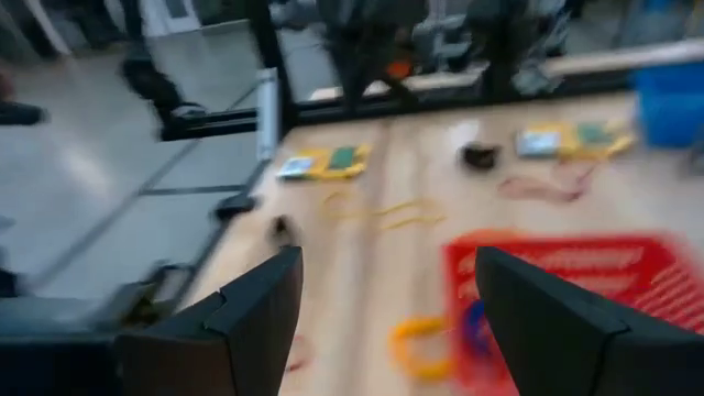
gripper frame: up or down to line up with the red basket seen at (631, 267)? down
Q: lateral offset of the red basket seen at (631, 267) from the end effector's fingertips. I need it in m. 0.190 m right
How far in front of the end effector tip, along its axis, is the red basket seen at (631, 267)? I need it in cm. 12.6 cm
